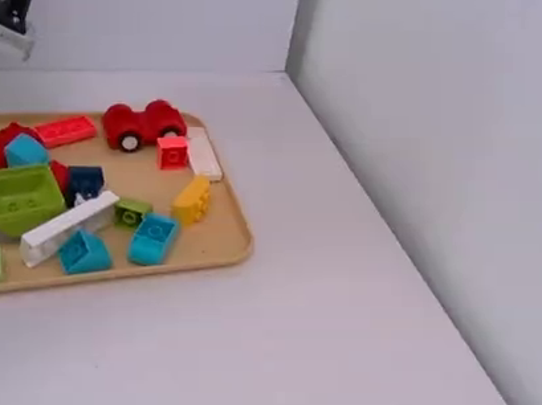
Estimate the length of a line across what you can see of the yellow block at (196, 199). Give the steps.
Real span ≈ 5.1 cm
Edges: (177, 219), (210, 186)
Span in pixels = √((210 - 177)² + (219 - 186)²) = 47 px
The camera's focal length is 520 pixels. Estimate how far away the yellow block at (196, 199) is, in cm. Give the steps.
Distance from the camera = focal length × real span / span in pixels = 520 × 5.1 / 47 = 56.4 cm
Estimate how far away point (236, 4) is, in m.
0.732
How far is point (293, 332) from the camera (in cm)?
48.8
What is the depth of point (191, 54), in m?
0.763
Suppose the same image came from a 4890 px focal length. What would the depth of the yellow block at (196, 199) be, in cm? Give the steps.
Distance from the camera = focal length × real span / span in pixels = 4890 × 5.1 / 47 = 530.6 cm
